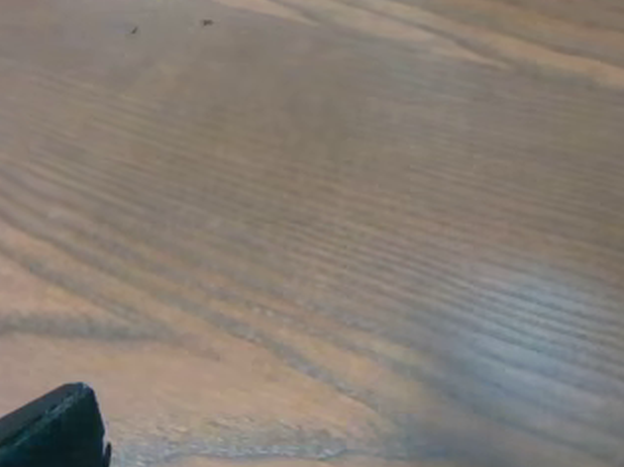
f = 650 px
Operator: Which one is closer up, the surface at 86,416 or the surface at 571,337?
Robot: the surface at 86,416
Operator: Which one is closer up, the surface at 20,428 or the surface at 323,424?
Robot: the surface at 20,428
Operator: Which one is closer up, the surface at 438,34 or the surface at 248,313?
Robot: the surface at 248,313
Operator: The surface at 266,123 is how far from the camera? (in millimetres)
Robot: ~296 mm
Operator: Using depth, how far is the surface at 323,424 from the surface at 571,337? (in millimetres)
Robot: ~90 mm
